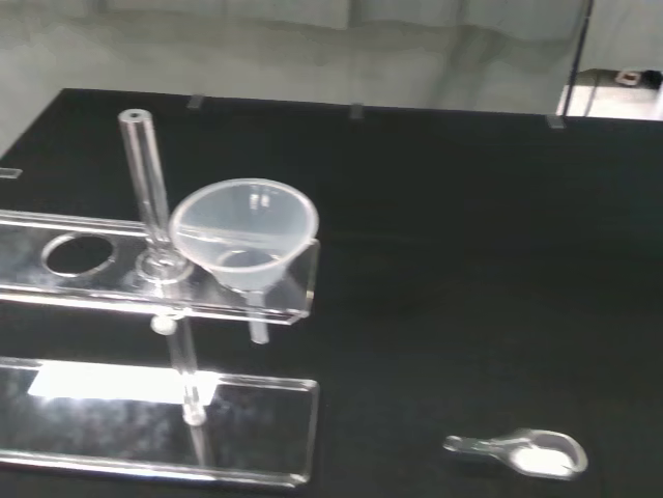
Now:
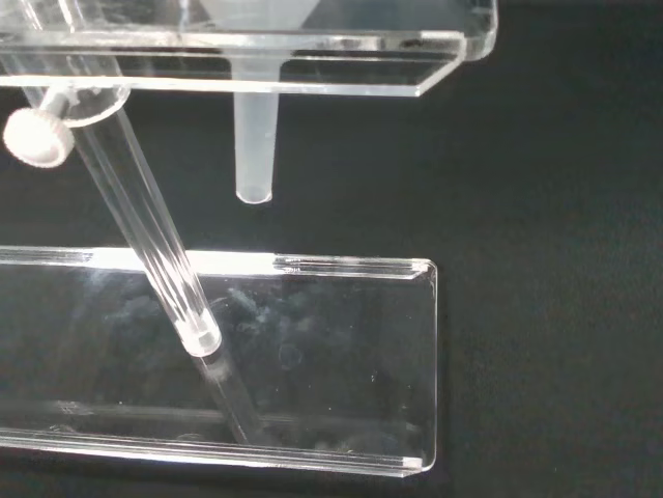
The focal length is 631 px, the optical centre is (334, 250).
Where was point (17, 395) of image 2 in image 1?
[95, 442]
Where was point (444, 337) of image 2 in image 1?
[318, 420]
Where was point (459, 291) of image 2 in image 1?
[328, 397]
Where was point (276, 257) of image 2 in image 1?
[235, 376]
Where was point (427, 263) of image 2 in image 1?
[313, 382]
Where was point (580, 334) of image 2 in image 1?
[384, 421]
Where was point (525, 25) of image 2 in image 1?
[384, 252]
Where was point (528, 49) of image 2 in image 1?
[383, 267]
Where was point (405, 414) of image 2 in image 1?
[294, 456]
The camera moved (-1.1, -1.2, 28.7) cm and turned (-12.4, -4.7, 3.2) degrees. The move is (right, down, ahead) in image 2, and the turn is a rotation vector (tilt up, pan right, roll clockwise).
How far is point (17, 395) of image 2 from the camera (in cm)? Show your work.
In image 1: (95, 442)
Lens distortion: small
With the camera's turn undone = (95, 442) rotated by (12.4, 4.7, -3.2) degrees = (168, 308)
Shift in x = 168 - 17 = 151 px
Pixels from centre = 168 - 334 = -166 px
Depth = (focal length * move right - pixels from centre * move ahead) / shift = (631 * (-1.1) - (-166) * 28.7) / 151 = (-694.1 - (-4764.2)) / 151 = 4070.1 / 151 = 27.0 cm
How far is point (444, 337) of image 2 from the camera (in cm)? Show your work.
In image 1: (318, 420)
Lens distortion: small
With the camera's turn undone = (318, 420) rotated by (12.4, 4.7, -3.2) degrees = (375, 279)
Shift in x = 375 - 444 = -69 px
Pixels from centre = 375 - 334 = 41 px
Depth = (focal length * move right - pixels from centre * move ahead) / shift = (631 * (-1.1) - 41 * 28.7) / (-69) = (-694.1 - 1176.7) / (-69) = -1870.8 / (-69) = 27.1 cm
